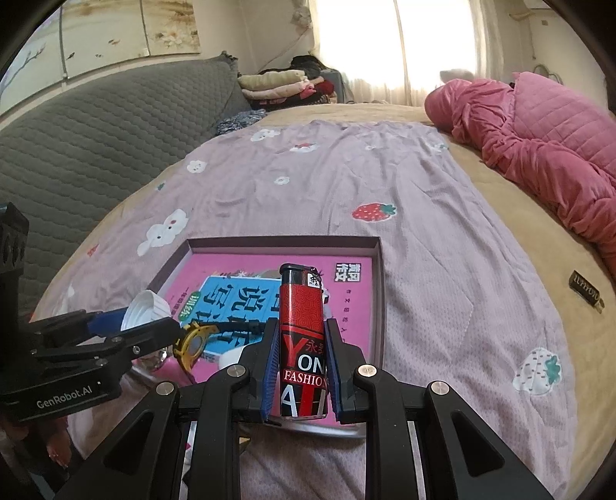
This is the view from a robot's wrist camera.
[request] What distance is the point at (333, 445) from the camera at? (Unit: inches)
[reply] Somewhere near 6.1in.
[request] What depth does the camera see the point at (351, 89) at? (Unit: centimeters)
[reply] About 208.1cm from the camera.
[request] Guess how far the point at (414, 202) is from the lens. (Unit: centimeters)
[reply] The depth is 38.2cm.
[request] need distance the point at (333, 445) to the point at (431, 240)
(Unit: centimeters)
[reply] Just about 29.0cm.
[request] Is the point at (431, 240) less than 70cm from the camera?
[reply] Yes
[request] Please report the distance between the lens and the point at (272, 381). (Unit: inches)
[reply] Approximately 3.5in.
